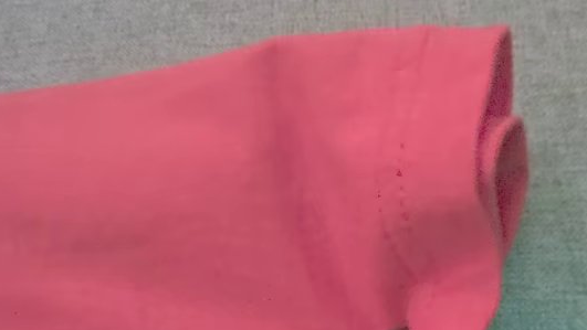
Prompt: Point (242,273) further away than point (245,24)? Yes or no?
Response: No.

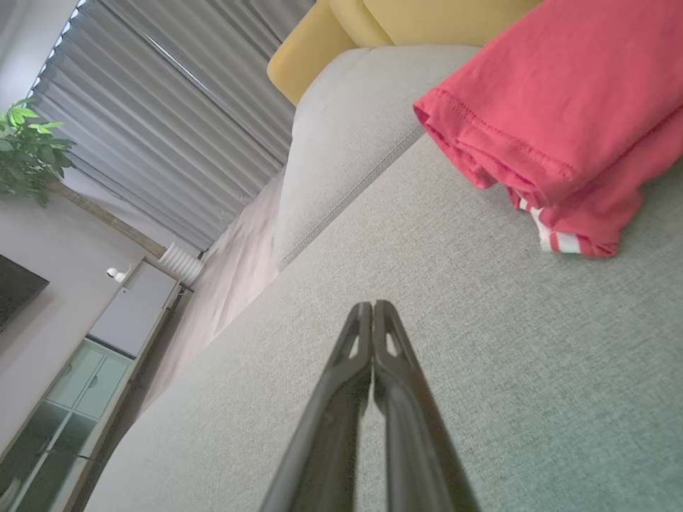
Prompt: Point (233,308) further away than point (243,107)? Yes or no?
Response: No.

